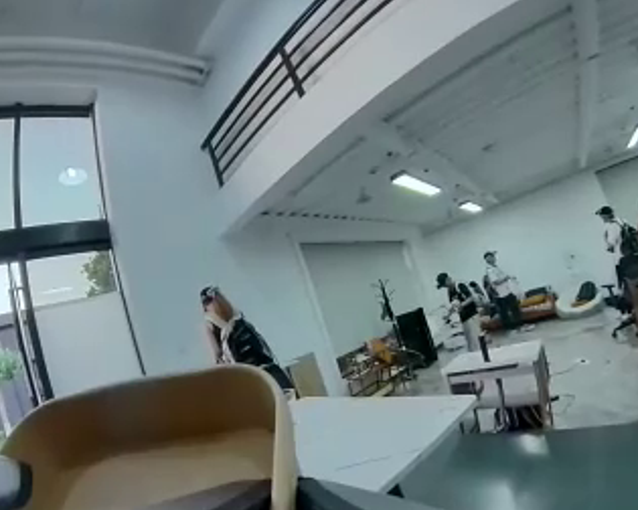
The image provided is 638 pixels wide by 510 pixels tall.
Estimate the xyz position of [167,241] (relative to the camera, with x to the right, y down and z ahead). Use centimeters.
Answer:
(-168.8, -20.2, 325.9)

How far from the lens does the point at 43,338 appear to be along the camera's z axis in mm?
2189

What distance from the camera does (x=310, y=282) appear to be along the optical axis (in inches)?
173.13

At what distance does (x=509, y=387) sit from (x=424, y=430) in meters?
1.93

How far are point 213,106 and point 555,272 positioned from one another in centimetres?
615.6

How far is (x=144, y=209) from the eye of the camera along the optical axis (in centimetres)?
324.3

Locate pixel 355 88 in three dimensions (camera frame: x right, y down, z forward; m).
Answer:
(0.278, -1.248, 2.264)

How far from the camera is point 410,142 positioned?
10.738ft

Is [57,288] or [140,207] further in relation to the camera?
[140,207]

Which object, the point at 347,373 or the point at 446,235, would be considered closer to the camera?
the point at 347,373

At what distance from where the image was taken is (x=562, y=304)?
4820 mm

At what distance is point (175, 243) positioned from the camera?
10.845 ft

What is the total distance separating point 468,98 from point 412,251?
378.1cm

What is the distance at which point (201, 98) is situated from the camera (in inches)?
173.20

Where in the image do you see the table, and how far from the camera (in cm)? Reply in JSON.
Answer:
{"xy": [373, 423], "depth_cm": 65.0}

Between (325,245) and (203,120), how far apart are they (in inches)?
104.08

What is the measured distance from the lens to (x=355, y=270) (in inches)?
210.94

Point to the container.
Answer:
(152, 456)

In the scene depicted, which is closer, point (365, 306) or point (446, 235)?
point (365, 306)
